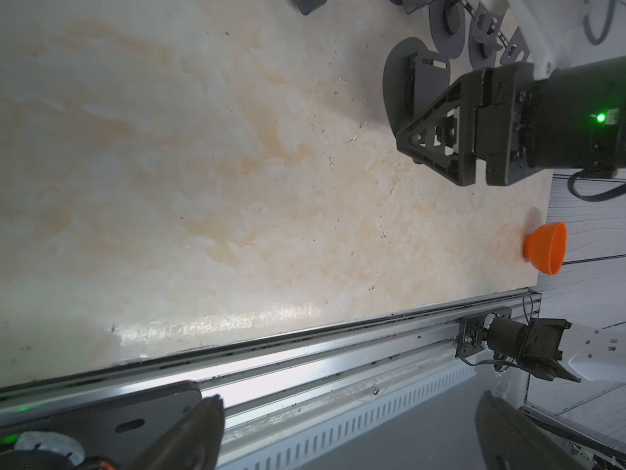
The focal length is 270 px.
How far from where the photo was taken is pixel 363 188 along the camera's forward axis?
0.995 feet

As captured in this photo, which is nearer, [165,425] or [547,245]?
[165,425]

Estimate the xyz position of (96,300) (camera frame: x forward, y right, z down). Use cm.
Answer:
(19.3, -14.0, 4.1)

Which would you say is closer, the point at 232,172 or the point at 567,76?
the point at 567,76

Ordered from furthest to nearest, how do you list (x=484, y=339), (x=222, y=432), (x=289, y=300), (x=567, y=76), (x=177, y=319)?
1. (x=484, y=339)
2. (x=289, y=300)
3. (x=177, y=319)
4. (x=567, y=76)
5. (x=222, y=432)

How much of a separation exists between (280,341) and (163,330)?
0.101 meters

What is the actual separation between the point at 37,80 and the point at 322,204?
198 mm

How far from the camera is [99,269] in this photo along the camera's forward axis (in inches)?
7.59

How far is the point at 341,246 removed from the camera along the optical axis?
11.61 inches

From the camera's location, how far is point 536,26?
0.158 meters

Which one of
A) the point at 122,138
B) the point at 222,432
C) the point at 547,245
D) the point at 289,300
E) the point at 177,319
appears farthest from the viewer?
the point at 547,245

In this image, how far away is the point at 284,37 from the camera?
0.243 m

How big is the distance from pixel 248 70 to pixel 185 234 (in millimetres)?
131

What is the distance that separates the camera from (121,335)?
201mm

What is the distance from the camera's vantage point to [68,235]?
0.184 meters

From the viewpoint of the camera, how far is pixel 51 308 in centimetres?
18.3

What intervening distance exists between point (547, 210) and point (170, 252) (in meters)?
0.794

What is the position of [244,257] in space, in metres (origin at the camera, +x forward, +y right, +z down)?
(0.241, -0.057, 0.020)

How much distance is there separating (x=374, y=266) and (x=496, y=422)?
25.8 centimetres

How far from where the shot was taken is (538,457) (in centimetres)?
5.3

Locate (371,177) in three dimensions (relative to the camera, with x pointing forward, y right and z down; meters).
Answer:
(0.308, 0.069, -0.061)

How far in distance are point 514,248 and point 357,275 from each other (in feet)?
1.438

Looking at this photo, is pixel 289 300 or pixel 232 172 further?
pixel 289 300
